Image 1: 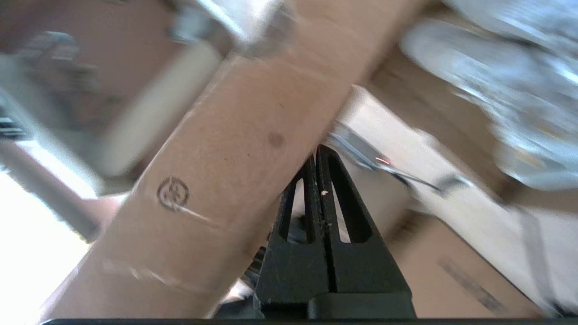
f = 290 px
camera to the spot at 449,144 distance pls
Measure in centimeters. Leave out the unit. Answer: 40
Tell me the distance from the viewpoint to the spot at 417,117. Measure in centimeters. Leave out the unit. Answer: 39
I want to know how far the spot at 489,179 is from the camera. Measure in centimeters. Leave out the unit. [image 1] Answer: 41
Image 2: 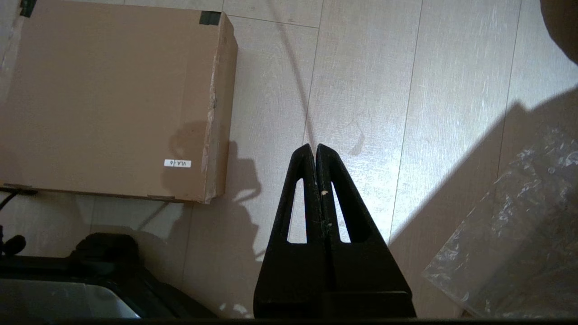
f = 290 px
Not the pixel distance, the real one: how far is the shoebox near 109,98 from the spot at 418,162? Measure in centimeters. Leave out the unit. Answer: 56
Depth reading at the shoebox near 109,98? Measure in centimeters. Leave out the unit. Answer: 45
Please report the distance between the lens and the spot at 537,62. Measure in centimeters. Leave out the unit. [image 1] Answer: 24
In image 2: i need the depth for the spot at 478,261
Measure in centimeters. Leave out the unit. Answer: 57
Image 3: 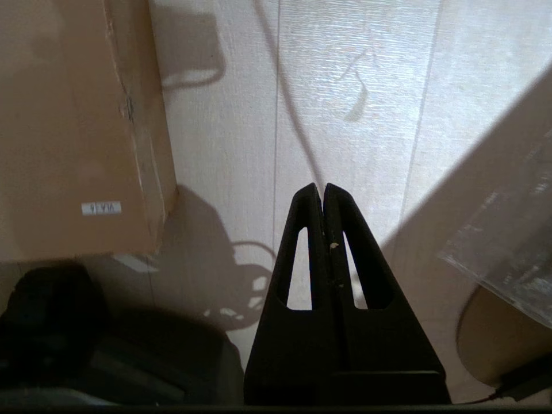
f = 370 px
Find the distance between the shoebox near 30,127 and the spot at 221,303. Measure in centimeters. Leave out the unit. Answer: 38
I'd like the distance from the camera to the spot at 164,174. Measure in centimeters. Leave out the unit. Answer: 47
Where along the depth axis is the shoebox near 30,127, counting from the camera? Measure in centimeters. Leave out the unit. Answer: 37
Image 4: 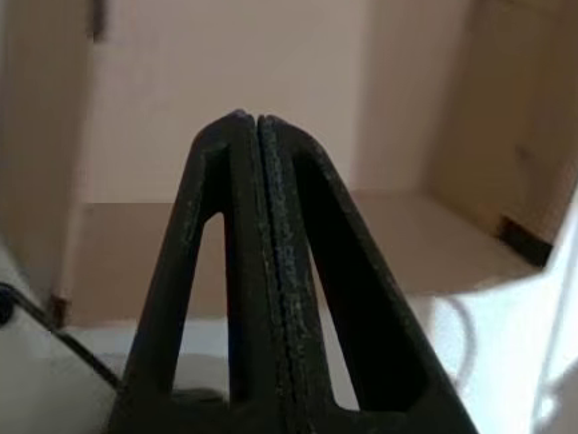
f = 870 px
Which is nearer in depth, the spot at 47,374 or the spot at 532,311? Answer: spot at 47,374
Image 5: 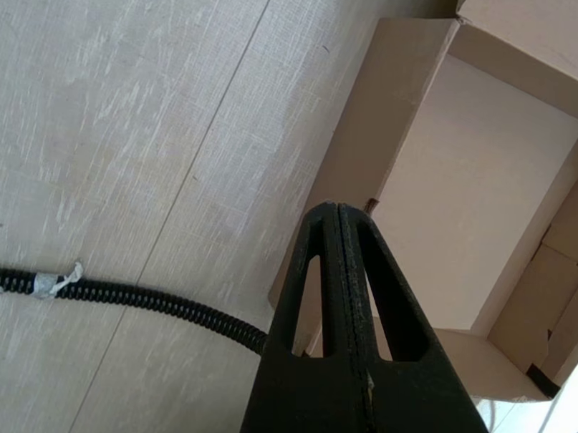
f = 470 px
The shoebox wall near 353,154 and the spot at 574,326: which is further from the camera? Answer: spot at 574,326
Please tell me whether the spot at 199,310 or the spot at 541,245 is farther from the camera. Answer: spot at 541,245
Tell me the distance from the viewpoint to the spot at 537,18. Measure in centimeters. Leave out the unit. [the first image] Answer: 23
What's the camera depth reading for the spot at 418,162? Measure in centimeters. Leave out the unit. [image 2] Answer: 58
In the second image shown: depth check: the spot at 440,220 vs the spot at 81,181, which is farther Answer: spot at 440,220
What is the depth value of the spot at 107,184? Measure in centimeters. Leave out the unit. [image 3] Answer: 39
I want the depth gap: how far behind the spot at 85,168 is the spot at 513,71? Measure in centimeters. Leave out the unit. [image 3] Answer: 10
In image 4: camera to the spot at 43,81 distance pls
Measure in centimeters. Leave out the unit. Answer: 38
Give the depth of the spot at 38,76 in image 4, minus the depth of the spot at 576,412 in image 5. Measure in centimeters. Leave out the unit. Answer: -34
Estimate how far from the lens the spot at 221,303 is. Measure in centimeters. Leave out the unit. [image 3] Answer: 62
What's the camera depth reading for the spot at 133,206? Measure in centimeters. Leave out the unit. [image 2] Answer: 58
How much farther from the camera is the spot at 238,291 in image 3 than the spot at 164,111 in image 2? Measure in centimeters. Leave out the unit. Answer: 16
